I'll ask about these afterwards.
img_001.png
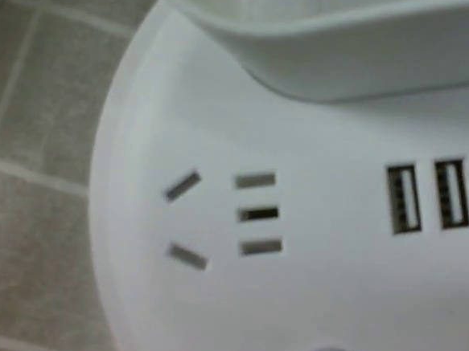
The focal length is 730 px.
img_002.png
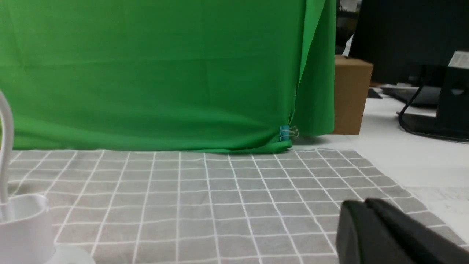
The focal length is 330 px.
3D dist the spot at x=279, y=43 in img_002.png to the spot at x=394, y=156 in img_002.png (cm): 34.3
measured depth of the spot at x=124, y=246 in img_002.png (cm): 40.7
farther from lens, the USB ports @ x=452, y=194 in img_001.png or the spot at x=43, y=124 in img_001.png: spot at x=43, y=124 in img_001.png
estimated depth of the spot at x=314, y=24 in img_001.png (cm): 8.1
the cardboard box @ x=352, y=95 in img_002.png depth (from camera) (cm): 77.5
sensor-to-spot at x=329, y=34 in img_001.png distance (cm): 8.4
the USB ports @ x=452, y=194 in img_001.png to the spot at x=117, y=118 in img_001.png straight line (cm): 6.6
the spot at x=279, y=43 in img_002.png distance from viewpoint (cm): 61.8
